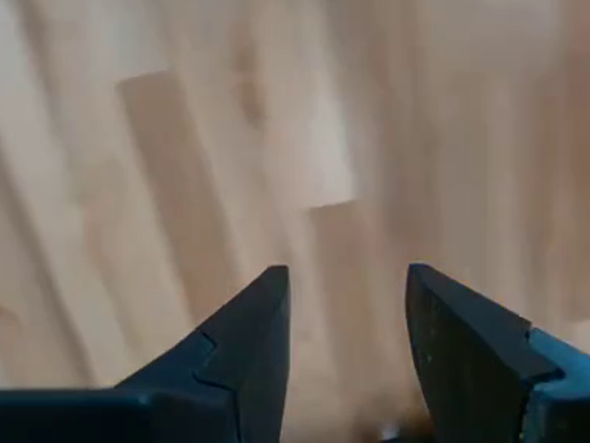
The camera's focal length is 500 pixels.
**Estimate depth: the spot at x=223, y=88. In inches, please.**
11.8 inches

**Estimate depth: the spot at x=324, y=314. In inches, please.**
13.9 inches

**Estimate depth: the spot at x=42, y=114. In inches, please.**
12.4 inches

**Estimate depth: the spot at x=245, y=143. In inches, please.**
12.3 inches

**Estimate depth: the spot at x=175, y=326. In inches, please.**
14.5 inches

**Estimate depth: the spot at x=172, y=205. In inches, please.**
13.1 inches

